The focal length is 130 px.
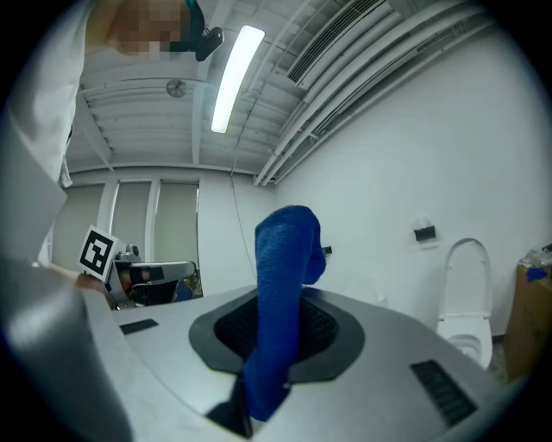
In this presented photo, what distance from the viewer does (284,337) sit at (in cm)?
6.8

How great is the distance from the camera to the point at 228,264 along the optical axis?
203.4 centimetres

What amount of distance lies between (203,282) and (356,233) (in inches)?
88.46

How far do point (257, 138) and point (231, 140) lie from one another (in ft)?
1.354

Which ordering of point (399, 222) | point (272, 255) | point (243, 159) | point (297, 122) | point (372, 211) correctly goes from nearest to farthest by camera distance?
point (272, 255)
point (399, 222)
point (372, 211)
point (297, 122)
point (243, 159)

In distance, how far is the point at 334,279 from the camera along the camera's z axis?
1.533 metres

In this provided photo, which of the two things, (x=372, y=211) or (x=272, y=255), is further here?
(x=372, y=211)

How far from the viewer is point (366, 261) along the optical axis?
3.863 ft

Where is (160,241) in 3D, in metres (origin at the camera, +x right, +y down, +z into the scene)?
(-1.903, 0.303, 1.652)

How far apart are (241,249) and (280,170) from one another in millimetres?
1776

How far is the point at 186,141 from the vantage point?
1.571 m

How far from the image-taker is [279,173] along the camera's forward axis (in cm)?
267.6

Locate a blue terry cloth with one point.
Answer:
[284,258]

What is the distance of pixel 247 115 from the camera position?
1.416 m

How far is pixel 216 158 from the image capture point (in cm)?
208.7

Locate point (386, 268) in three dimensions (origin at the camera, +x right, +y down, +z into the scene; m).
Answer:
(1.022, 0.434, 0.993)

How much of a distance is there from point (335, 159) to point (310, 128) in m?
0.502

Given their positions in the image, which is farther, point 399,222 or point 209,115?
point 209,115
